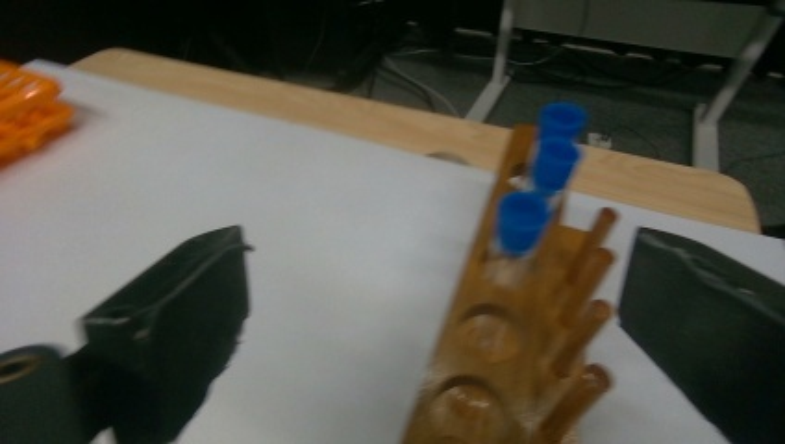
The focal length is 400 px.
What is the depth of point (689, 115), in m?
1.486
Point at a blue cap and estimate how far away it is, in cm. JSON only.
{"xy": [521, 221], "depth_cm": 12.8}
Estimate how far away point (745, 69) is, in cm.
123.4
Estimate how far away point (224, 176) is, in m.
0.340
